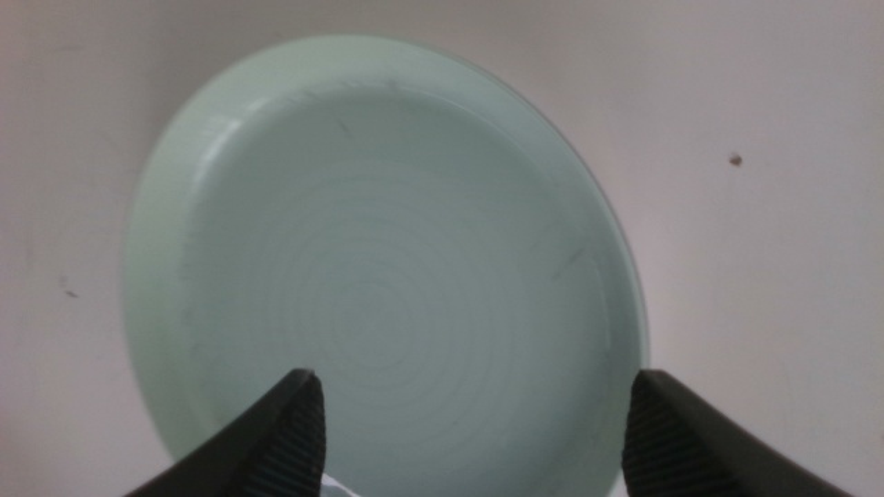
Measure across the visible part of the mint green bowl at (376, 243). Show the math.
Physical size ≈ 16.4 cm
Edge pixels: (126, 266), (631, 266)
Size in pixels = 631 - 126 = 505 px
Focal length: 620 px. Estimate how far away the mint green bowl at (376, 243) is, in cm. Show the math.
Distance from the camera = focal length · physical size / size in pixels = 620 · 16.4 / 505 = 20.1 cm
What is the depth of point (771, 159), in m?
0.174
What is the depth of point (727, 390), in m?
0.185
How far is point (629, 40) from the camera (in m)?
0.182
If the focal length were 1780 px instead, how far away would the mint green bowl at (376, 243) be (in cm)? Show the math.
Distance from the camera = focal length · physical size / size in pixels = 1780 · 16.4 / 505 = 57.8 cm
